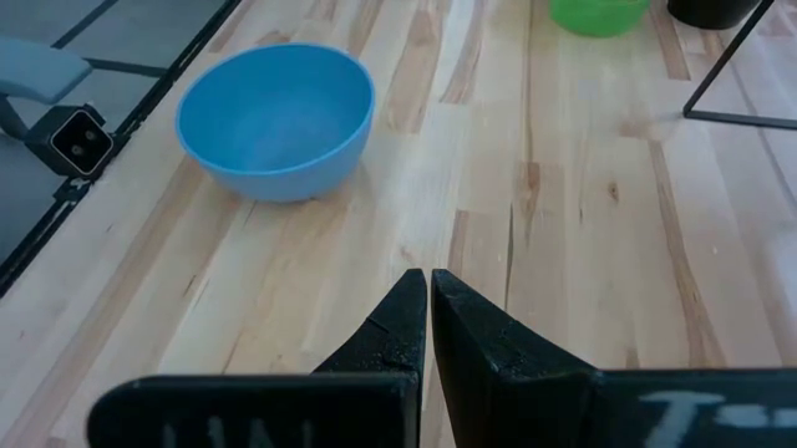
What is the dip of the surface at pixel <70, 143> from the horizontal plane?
85 degrees.
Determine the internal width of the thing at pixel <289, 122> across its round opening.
0.141 m.
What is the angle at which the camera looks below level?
55 degrees.
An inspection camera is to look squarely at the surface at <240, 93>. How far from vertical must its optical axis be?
74 degrees.
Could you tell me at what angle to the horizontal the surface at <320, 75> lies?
70 degrees.
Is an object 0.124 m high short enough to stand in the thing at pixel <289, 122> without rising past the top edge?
No.
